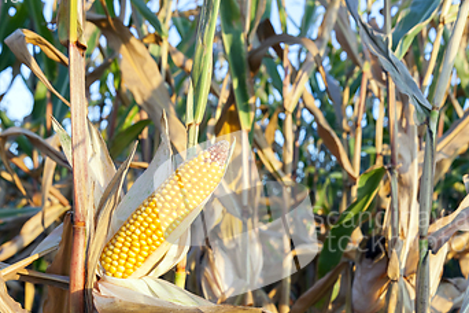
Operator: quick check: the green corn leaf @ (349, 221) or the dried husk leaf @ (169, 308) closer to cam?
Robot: dried husk leaf
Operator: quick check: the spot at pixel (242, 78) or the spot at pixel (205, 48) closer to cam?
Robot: spot at pixel (205, 48)
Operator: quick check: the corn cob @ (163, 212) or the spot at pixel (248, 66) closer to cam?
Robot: corn cob @ (163, 212)
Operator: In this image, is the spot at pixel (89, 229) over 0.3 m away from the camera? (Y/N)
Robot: Y.
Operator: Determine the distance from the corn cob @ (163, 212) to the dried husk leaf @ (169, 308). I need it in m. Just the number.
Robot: 0.129
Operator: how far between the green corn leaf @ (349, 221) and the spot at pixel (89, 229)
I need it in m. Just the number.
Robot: 0.568
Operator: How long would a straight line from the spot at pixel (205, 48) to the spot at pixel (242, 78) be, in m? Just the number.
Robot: 0.382
